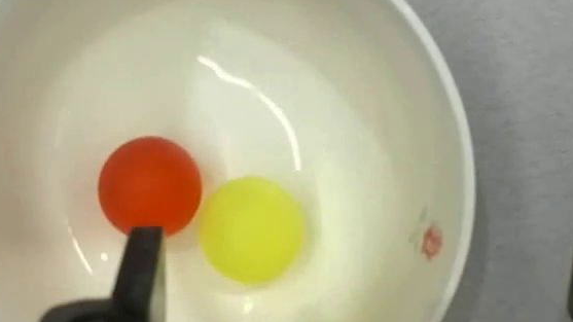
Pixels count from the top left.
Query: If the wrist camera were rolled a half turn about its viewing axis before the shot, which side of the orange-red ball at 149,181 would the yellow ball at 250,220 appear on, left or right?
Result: Left.
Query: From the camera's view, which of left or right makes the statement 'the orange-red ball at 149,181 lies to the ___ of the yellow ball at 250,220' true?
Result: Left.
